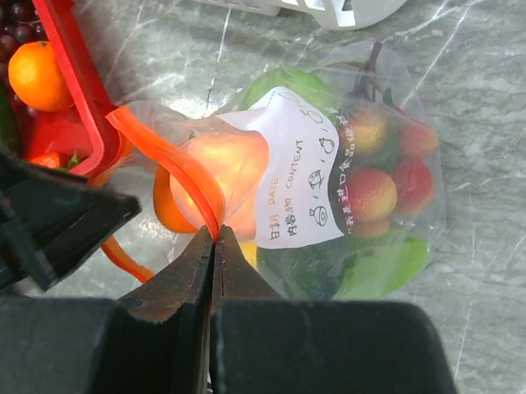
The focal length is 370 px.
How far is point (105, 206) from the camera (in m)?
0.241
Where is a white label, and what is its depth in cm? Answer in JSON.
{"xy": [294, 216], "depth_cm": 17.3}
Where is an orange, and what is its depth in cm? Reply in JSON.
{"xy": [37, 81], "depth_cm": 38.6}
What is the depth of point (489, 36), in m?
0.310
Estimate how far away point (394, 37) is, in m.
0.334
